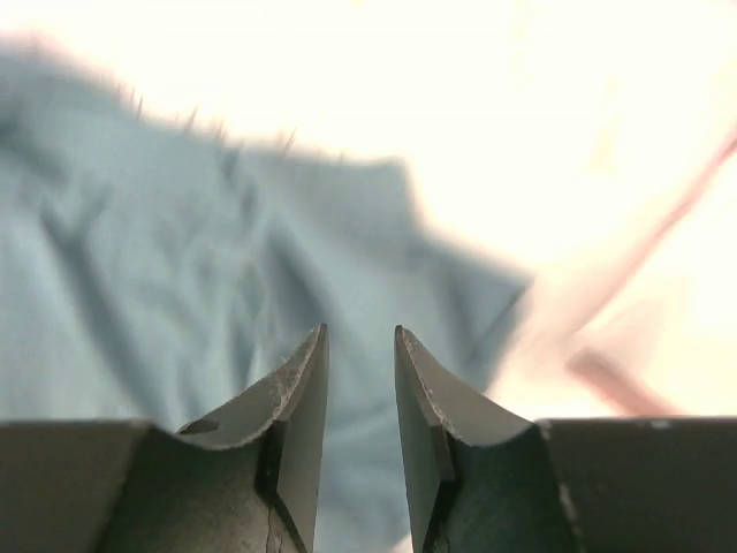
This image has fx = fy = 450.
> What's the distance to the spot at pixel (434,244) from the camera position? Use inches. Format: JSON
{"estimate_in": 10.8}
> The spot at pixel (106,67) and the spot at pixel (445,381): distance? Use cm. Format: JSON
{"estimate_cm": 35.7}
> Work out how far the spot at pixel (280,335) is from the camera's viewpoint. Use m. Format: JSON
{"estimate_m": 0.297}
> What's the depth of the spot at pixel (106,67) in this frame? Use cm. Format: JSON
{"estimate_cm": 32.7}
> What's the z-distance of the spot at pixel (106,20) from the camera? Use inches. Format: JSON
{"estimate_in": 12.9}
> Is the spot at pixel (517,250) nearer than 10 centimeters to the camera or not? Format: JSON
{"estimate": false}
